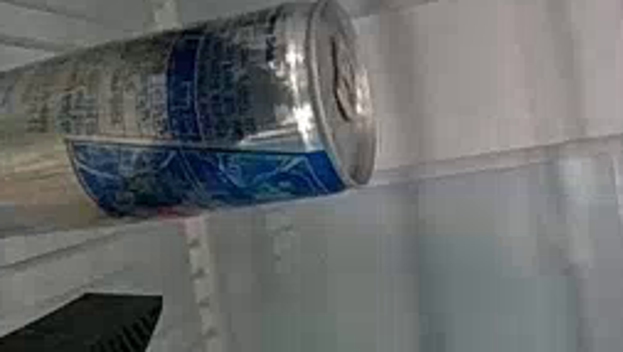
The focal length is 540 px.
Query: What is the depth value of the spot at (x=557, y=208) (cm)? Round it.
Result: 28
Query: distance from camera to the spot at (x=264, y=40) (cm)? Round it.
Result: 13
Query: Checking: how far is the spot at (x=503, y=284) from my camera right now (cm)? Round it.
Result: 29
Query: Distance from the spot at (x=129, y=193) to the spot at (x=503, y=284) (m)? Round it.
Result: 0.22
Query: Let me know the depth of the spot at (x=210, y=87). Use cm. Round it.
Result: 13
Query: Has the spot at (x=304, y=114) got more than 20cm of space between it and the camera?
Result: No
